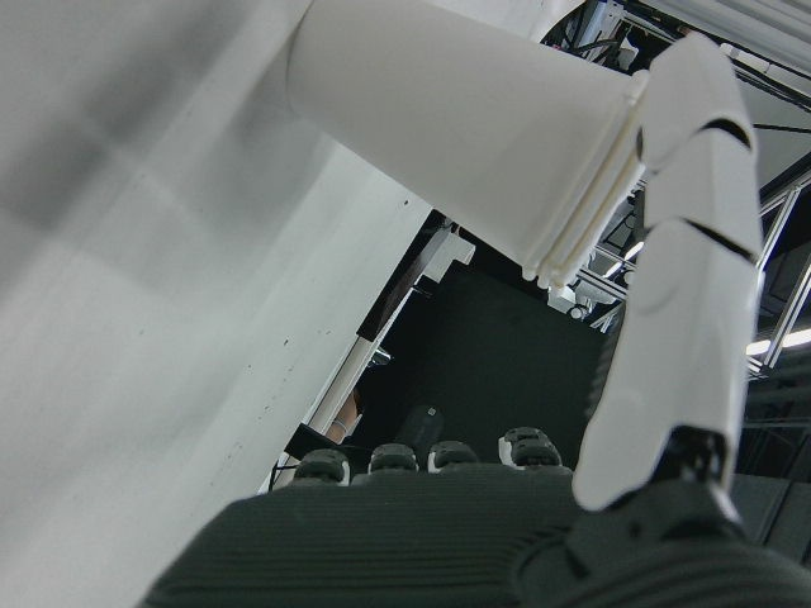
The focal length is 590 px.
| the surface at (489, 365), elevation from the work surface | 11.8 cm |
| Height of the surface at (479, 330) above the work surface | 8.9 cm |
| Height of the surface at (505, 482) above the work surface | 11.8 cm |
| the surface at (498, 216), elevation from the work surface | 8.7 cm |
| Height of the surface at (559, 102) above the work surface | 8.8 cm |
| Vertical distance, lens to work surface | 10.4 cm |
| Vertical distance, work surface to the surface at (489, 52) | 6.2 cm |
